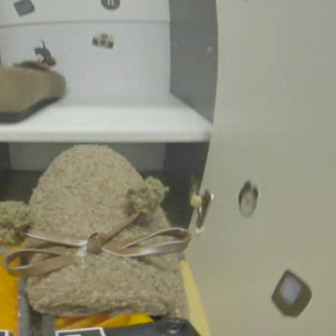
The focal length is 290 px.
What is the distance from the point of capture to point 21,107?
33.9 centimetres

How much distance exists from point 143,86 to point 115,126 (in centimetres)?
23.2

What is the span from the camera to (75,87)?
532mm

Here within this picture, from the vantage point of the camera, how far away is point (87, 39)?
494 mm

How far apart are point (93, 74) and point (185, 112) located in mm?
208

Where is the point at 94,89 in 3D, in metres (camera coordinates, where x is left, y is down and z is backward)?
(0.140, -0.177, -0.544)

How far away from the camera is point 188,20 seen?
44.6 centimetres

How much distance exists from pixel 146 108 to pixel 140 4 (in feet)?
0.804

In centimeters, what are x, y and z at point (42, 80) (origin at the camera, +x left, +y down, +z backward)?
(17.9, -14.9, -38.3)

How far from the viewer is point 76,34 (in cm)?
48.3

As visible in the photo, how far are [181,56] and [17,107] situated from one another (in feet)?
1.060

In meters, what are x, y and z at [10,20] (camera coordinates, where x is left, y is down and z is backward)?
(0.271, -0.324, -0.425)

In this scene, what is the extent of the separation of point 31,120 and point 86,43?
239 mm

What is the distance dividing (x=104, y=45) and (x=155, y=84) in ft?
0.446

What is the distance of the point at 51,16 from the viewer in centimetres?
44.9

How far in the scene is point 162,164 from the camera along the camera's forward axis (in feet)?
2.171

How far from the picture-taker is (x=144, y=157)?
650mm

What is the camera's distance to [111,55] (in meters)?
0.522
